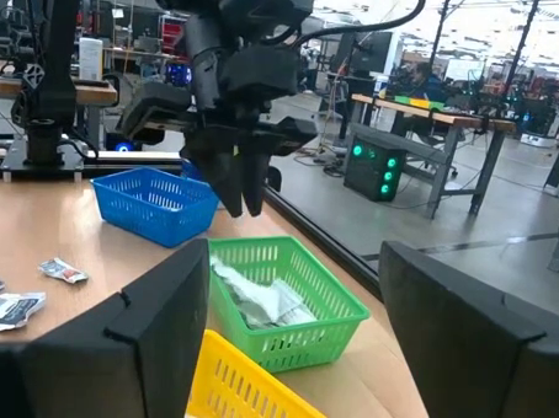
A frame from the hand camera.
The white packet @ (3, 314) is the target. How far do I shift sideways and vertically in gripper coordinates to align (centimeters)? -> 23.6 cm to the left, then 16.8 cm down
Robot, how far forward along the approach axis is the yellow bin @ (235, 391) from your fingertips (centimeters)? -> 10.7 cm
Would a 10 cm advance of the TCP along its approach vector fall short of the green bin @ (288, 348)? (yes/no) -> yes
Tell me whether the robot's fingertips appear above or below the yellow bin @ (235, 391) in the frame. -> above
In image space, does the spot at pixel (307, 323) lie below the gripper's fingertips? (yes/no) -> yes
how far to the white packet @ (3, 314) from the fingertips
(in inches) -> 13.9 in
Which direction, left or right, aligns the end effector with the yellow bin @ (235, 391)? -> left
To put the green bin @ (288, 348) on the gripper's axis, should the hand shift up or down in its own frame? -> down
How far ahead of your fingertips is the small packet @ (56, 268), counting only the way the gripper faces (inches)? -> 11.5 in
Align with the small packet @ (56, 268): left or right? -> left
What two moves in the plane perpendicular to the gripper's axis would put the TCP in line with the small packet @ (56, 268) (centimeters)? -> 23.1 cm to the left, then 17.4 cm down
